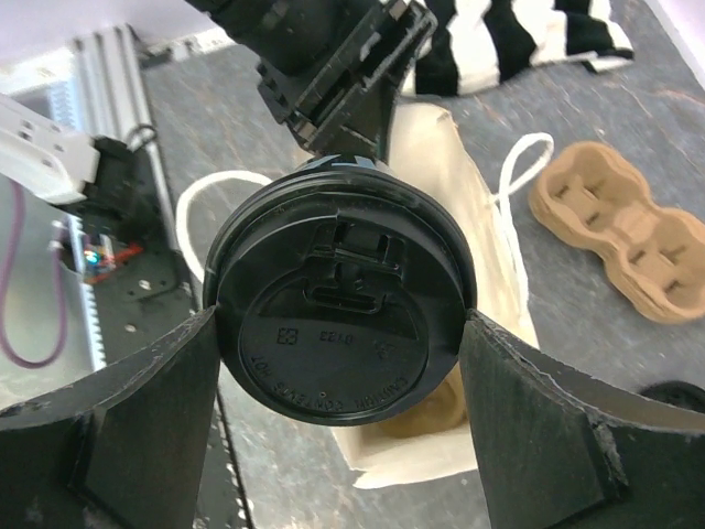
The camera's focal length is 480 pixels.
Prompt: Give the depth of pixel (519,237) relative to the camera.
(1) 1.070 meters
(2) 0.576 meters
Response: 2

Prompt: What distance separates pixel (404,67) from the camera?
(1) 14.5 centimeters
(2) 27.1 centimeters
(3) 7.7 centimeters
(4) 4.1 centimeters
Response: 2

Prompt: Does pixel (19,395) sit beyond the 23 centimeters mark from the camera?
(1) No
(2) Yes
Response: 2

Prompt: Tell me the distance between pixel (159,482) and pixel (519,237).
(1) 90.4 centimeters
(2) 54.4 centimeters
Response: 2

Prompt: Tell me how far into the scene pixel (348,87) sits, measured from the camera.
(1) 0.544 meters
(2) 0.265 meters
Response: 2

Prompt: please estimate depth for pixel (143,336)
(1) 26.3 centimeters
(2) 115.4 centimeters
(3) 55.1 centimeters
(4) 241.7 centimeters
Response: 3

